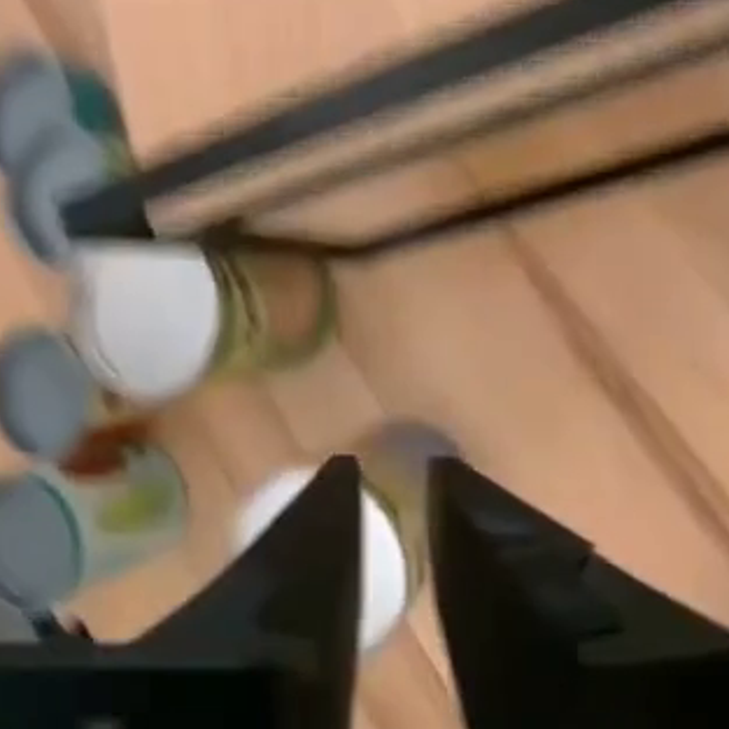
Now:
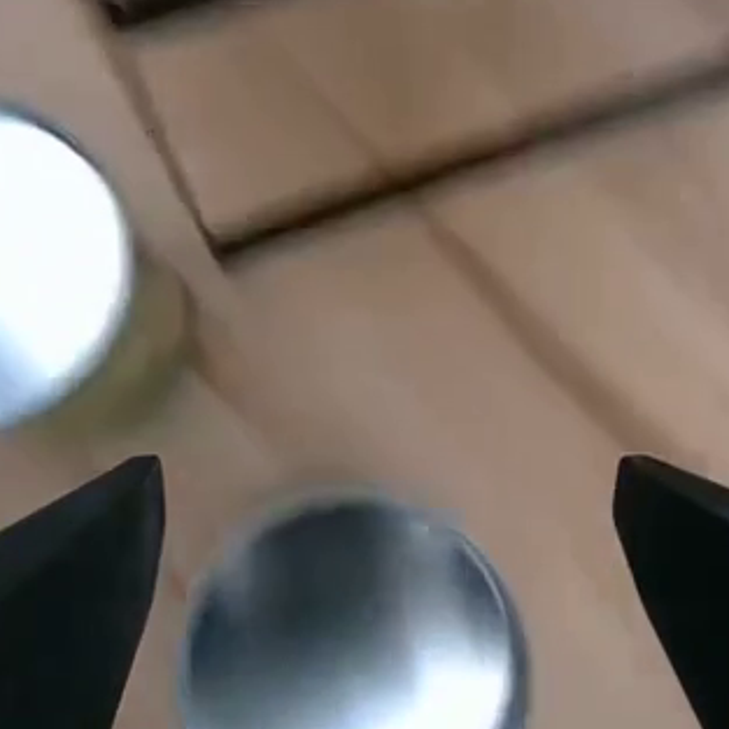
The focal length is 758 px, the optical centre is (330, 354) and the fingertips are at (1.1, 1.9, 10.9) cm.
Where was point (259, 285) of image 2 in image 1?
[378, 278]
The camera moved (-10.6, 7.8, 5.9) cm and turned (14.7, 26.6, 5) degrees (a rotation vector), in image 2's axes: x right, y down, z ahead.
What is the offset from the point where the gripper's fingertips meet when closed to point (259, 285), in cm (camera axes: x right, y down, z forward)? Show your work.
In image 1: (378, 278)
Lens distortion: small
Corrected for the turn = (378, 278) rotated by (-14.7, -26.6, -5) degrees = (7, 492)
Shift in x = 7 − 259 = -252 px
Pixels from centre = 7 − 330 = -323 px
Depth = (focal length × move right − pixels from centre × move ahead) / shift = (758 × (-10.6) − (-323) × 5.9) / (-252) = (-8034.8 − (-1905.7)) / (-252) = -6129.1 / (-252) = 24.3 cm
Right of the camera = (x − centre x) × depth / focal length = (259 − 330) × 24.3 / 758 = -2.3 cm
Down from the camera = (y − centre y) × depth / focal length = (285 − 354) × 24.3 / 758 = -2.2 cm
Offset = (right, down, depth) − fingertips = (-2.3, -2.2, 24.3) − (1.1, 1.9, 10.9) = (-3.4, -4.1, 13.4) cm
Would closing now pinch that exact spot? no
